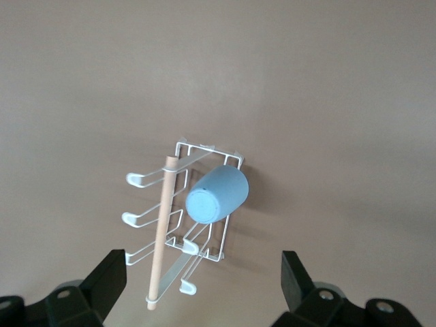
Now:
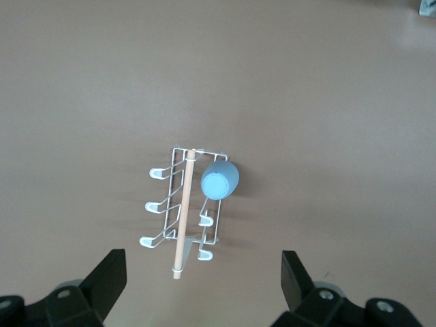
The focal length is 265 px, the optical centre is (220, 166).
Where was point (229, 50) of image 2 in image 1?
[256, 13]
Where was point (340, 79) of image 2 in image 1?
[425, 57]
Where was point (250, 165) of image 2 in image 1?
[271, 172]
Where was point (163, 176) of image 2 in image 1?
[142, 184]
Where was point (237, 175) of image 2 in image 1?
[244, 189]
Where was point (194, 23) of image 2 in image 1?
out of view
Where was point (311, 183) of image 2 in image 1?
[354, 207]
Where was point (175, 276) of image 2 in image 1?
[149, 307]
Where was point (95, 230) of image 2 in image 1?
[96, 222]
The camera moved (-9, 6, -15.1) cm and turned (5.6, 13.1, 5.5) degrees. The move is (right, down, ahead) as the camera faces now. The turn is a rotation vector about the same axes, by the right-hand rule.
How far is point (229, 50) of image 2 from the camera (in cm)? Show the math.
Same point in image 1: (256, 13)
Lens distortion: small
Without the rotation = (256, 13) rotated by (-5.6, -13.1, -5.5) degrees = (182, 46)
Disparity in x = 182 - 229 = -47 px
Pixels from centre = 182 - 220 = -38 px
Depth = (focal length × move right - pixels from centre × move ahead) / disparity = (265 × (-9) - (-38) × (-15.1)) / (-47) = (-2385 - 573.8) / (-47) = -2958.8 / (-47) = 63.0 cm
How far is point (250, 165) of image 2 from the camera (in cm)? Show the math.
Same point in image 1: (271, 172)
Lens distortion: small
Without the rotation = (271, 172) rotated by (-5.6, -13.1, -5.5) degrees = (212, 196)
Disparity in x = 212 - 250 = -38 px
Pixels from centre = 212 - 220 = -8 px
Depth = (focal length × move right - pixels from centre × move ahead) / disparity = (265 × (-9) - (-8) × (-15.1)) / (-38) = (-2385 - 120.8) / (-38) = -2505.8 / (-38) = 65.9 cm
